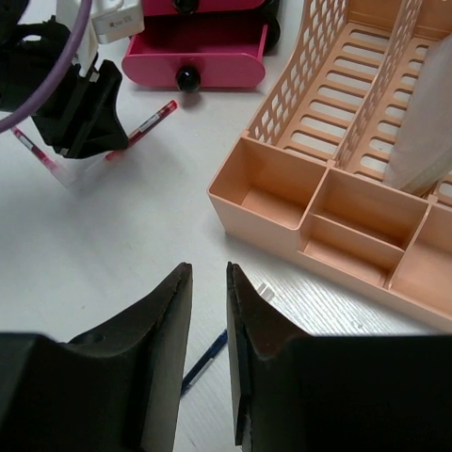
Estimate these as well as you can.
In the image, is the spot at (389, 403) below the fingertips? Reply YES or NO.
YES

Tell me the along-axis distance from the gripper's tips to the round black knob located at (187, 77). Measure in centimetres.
About 32.6 cm

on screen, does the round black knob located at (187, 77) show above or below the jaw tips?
Above

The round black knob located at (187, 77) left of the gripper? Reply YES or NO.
YES

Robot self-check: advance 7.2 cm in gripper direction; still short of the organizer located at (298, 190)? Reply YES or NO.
YES

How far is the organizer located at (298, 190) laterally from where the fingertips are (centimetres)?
7.6 cm right

